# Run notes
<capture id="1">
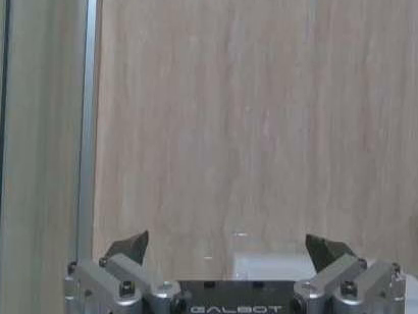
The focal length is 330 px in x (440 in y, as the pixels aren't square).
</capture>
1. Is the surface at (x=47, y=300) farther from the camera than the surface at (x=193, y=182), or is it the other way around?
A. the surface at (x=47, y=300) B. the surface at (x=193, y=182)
B.
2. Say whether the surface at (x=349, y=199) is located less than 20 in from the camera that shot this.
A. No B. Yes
A.
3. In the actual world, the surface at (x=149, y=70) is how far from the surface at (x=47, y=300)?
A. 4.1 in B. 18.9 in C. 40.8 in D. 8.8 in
B.
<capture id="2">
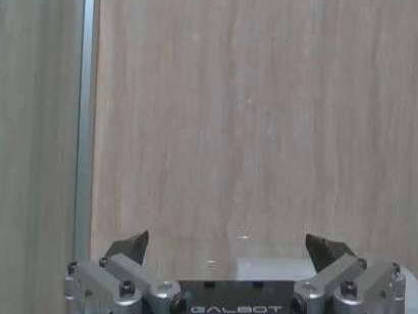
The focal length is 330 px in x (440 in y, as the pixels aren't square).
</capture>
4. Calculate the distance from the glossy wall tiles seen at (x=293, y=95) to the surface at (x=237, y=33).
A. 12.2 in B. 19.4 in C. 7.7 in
C.
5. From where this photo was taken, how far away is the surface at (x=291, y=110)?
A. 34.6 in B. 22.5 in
A.
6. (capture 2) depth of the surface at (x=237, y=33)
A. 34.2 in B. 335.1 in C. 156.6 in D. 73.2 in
A.
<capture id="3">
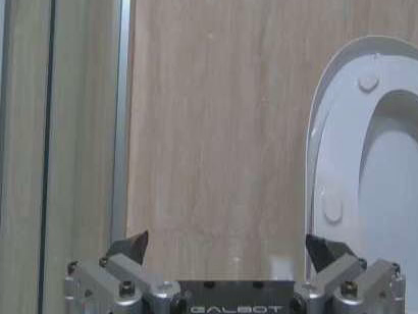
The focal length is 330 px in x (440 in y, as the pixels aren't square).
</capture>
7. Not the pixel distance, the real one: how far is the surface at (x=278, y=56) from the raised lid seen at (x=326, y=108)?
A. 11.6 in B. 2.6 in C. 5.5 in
A.
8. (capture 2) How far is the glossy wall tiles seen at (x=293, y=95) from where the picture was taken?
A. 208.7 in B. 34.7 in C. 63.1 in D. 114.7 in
B.
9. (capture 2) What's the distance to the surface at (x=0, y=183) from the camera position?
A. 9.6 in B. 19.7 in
B.
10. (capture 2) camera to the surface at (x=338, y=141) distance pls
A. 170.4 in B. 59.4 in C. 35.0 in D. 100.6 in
C.
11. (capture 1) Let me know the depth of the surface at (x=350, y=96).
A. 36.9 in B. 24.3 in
A.
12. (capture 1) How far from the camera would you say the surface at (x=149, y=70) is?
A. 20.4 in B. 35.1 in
B.
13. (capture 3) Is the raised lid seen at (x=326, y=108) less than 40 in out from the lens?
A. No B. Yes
B.
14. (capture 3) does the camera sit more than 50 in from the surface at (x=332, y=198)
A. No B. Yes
A.
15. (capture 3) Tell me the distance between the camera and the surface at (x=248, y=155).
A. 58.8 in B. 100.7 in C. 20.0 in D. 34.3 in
D.
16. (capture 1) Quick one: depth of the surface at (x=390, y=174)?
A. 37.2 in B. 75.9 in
A.
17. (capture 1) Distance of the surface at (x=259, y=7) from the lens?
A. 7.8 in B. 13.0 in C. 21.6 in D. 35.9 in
D.
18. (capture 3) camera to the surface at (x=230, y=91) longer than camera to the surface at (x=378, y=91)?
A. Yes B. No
A.
